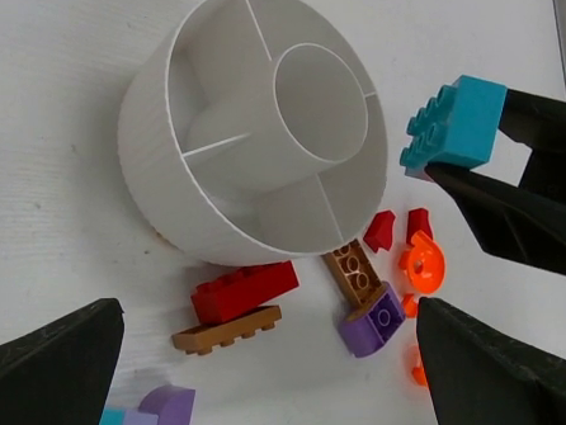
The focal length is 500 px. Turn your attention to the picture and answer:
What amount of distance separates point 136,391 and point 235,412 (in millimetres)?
71

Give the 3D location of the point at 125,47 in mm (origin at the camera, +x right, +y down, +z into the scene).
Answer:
(-101, -104, 325)

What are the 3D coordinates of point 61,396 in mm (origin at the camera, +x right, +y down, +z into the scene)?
(-50, 42, 109)

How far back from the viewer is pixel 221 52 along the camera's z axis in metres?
0.298

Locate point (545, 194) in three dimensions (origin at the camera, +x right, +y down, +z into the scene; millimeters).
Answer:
(137, -9, 260)

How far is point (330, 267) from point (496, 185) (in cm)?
19.1

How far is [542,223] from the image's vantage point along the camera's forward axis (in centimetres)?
21.0

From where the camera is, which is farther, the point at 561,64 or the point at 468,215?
the point at 561,64

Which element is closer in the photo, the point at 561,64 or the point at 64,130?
the point at 64,130

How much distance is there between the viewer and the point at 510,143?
0.603m

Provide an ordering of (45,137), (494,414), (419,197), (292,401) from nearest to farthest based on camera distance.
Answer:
(494,414), (45,137), (292,401), (419,197)

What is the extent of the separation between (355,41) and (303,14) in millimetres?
181

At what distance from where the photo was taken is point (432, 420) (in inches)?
16.95

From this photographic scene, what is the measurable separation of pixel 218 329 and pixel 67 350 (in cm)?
18.2

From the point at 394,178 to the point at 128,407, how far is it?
30.0cm

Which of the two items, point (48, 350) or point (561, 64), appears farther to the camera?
point (561, 64)

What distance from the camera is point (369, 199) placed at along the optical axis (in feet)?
0.994

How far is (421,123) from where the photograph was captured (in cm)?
22.4

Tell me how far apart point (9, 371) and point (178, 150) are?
0.149m

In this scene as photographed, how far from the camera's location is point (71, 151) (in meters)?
0.291

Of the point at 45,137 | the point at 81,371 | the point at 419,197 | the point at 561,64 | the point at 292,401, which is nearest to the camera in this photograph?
the point at 81,371

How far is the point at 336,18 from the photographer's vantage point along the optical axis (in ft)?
1.490

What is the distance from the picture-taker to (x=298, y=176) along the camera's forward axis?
0.868ft
